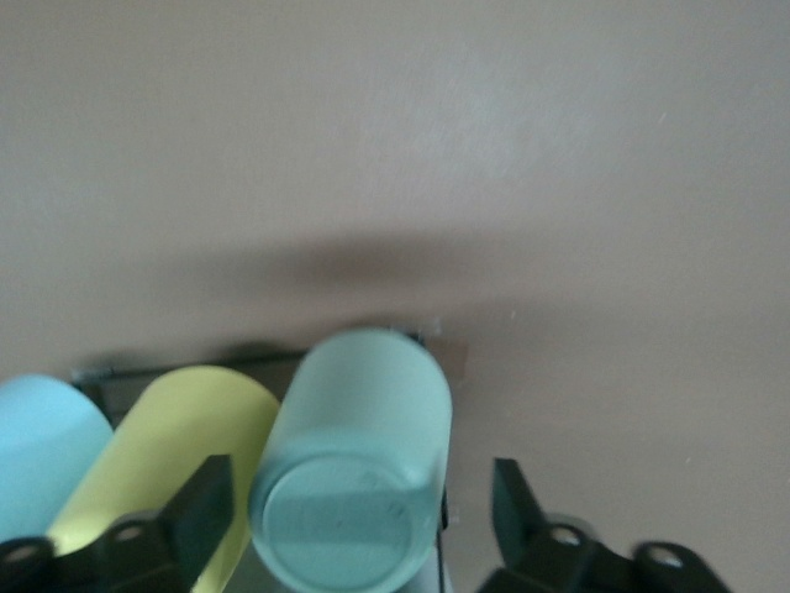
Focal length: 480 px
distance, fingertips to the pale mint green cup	0.022 m
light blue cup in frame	Yes
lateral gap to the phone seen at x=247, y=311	Phone not found
